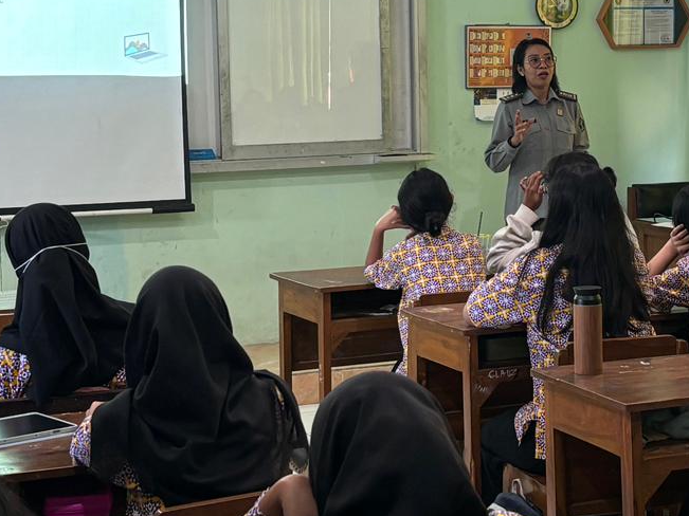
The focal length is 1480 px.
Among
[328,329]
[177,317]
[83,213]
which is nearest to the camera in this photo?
[177,317]

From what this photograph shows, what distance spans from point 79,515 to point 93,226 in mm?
4378

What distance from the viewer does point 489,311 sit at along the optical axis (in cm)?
425

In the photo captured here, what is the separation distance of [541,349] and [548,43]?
4284 millimetres

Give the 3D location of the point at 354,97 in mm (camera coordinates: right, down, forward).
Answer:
(50, -843, 7781)

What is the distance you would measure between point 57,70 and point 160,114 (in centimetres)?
53

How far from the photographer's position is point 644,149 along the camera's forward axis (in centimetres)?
839

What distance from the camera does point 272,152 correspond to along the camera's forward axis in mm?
7674

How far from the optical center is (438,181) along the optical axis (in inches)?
199

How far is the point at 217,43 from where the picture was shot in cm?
751

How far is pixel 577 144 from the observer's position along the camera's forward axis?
6.71 metres

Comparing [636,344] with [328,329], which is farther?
[328,329]

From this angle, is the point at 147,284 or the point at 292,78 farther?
the point at 292,78

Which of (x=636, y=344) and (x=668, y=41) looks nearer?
(x=636, y=344)

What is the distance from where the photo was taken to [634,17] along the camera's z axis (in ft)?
27.1

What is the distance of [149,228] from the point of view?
24.7ft

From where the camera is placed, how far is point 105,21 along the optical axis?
7288 mm

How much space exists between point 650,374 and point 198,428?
3.57ft

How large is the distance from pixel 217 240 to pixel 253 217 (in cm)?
22

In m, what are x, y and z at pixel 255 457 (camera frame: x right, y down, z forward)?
(-0.17, 0.39, 3.02)

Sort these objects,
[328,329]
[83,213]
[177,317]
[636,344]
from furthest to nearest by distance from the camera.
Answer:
1. [83,213]
2. [328,329]
3. [636,344]
4. [177,317]

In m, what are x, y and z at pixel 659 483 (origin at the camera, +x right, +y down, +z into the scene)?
(0.68, 0.49, 3.21)

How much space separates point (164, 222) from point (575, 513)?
4.36 metres
